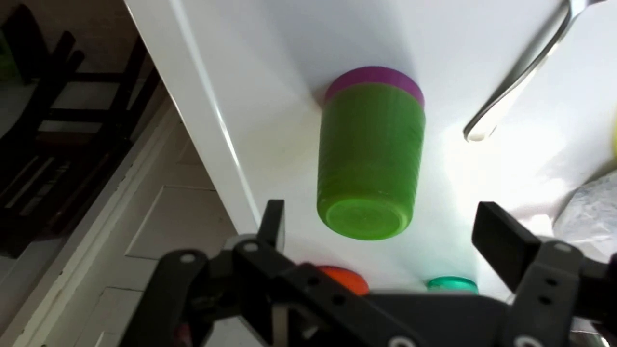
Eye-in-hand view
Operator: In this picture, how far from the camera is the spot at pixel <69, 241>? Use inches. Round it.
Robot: 37 in
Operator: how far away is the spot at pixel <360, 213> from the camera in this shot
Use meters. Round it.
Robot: 0.20 m
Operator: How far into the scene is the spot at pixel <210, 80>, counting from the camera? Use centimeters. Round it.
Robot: 27 cm
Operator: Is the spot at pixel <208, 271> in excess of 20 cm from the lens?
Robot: nope
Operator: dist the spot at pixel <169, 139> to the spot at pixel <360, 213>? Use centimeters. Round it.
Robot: 123 cm
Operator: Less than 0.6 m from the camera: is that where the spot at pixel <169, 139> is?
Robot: nope
